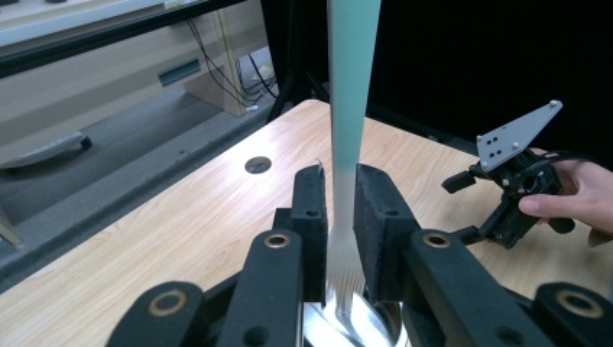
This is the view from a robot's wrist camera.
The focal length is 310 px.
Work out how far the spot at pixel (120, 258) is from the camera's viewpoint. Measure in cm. 44 cm
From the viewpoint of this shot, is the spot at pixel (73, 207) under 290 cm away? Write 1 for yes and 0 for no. 1
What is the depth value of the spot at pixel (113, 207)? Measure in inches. 53 in
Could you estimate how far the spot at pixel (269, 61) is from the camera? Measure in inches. 84 in
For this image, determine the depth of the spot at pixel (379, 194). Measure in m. 0.09 m
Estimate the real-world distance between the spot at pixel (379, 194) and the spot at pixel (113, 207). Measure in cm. 152 cm
